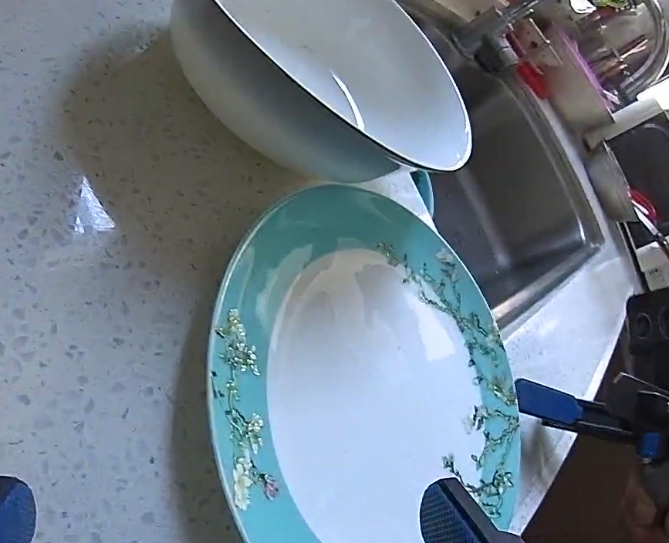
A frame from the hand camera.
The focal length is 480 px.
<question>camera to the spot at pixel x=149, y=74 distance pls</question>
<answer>0.210 meters.</answer>
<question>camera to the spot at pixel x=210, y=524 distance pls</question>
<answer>0.139 meters.</answer>
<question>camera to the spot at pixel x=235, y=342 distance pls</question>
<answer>0.161 meters.</answer>
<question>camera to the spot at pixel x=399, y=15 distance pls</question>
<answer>0.292 meters.</answer>
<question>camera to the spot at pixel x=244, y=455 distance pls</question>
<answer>0.146 meters.</answer>
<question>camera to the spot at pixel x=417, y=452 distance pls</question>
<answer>0.215 meters.</answer>
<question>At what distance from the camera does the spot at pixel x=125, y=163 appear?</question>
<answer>0.178 meters.</answer>
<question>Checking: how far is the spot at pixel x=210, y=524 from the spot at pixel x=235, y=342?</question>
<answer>0.063 meters.</answer>
